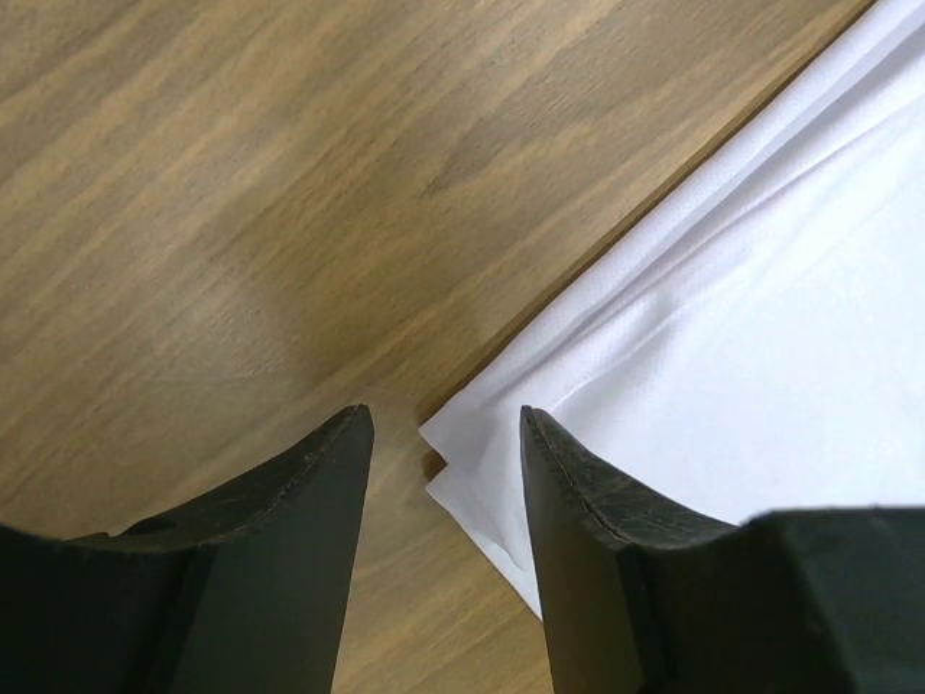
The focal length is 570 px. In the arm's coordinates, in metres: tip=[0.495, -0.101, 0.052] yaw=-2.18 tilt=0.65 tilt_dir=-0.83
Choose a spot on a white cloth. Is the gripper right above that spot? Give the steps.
White cloth: at (733, 357)
Going straight down, the gripper lands at: (431, 382)
Gap right in the picture ≈ 0.107 m
Gap up in the picture ≈ 0.003 m
Picture right, in the arm's axes = (cos(yaw), sin(yaw)) = (cos(-2.18), sin(-2.18)) = (-0.572, -0.820)
Picture up, in the arm's axes = (-sin(yaw), cos(yaw)) = (0.820, -0.572)
Move = gap right × picture right + gap up × picture up = 0.107 × (-0.572, -0.820) + 0.003 × (0.820, -0.572) = (-0.059, -0.089) m
Goal = tip + move = (0.495, -0.101) + (-0.059, -0.089) = (0.436, -0.190) m
Distance to move = √((-0.059)² + (-0.089)²) = 0.107 m
Lined up (within 0.02 m)? 0.107 ≥ 0.02, so no
